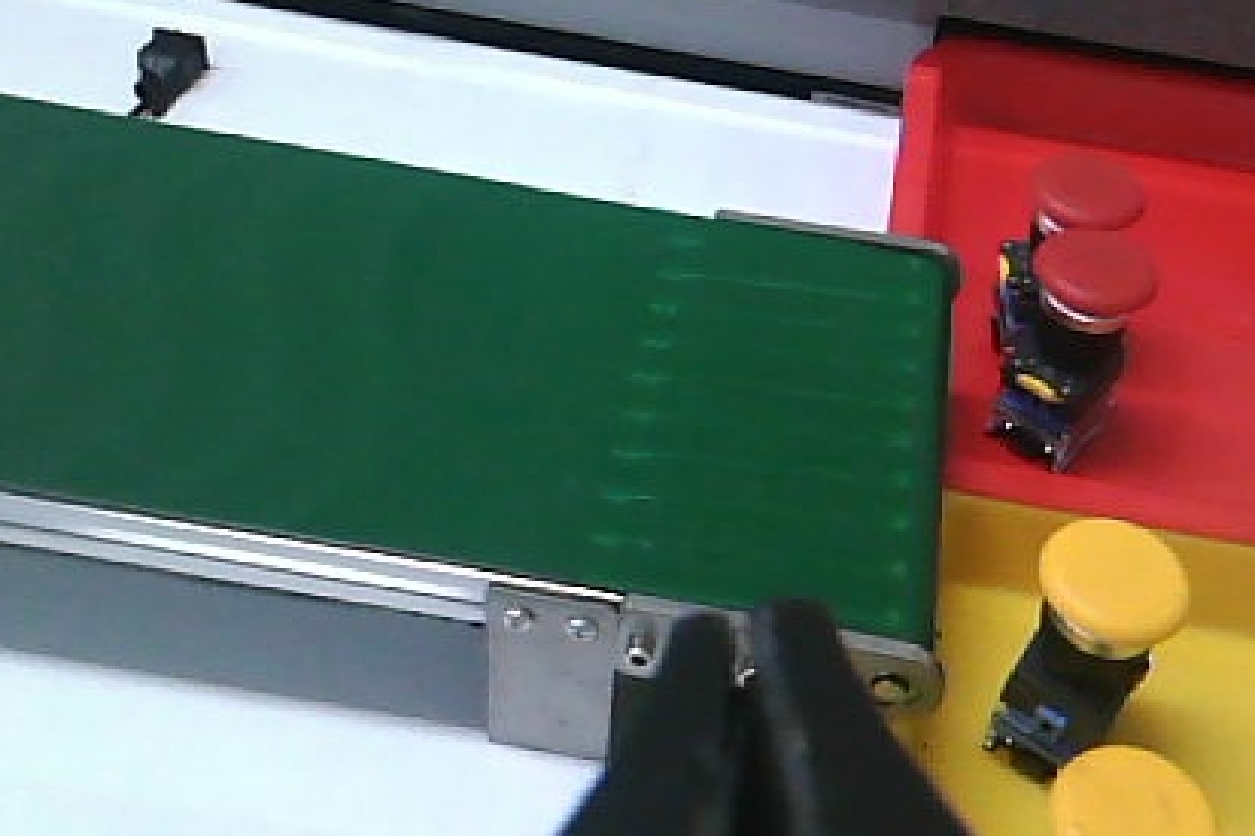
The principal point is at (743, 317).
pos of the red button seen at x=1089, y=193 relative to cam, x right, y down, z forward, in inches (4.5, -1.6, 19.3)
